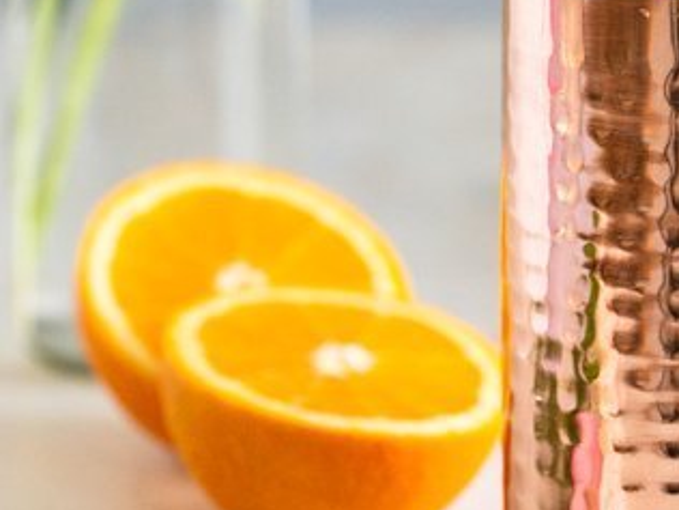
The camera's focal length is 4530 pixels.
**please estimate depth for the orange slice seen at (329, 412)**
96.3 cm

